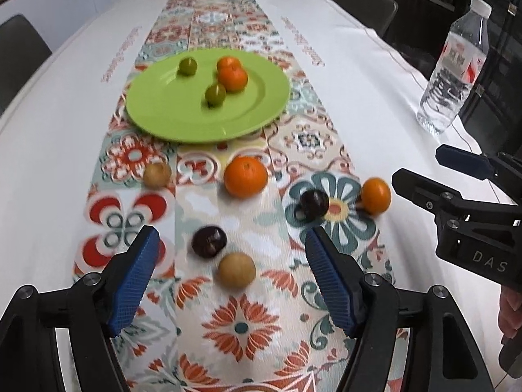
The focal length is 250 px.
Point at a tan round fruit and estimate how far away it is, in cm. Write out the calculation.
Location: (236, 271)
Opposite edges: (217, 270), (256, 270)
Span in the image = 256 - 217 = 39 px
Actual span ≈ 2.8 cm
Distance from the camera = focal length * actual span / span in the image = 250 * 2.8 / 39 = 17.9 cm
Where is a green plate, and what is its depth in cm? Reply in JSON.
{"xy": [165, 103], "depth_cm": 32.0}
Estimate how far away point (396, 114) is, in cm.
31.9
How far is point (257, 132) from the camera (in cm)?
29.0
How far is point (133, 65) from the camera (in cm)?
40.9
